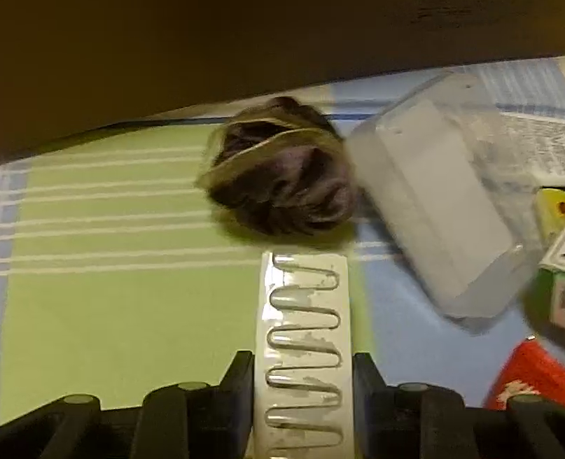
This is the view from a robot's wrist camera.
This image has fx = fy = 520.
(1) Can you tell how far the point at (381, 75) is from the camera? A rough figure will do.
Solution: 26 cm
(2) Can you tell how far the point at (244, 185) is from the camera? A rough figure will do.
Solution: 17 cm
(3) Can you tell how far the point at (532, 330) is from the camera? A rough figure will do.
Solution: 20 cm
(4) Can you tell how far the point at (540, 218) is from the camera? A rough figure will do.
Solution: 21 cm
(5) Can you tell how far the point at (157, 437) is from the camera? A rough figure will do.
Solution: 8 cm
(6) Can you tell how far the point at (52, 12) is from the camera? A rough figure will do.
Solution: 16 cm
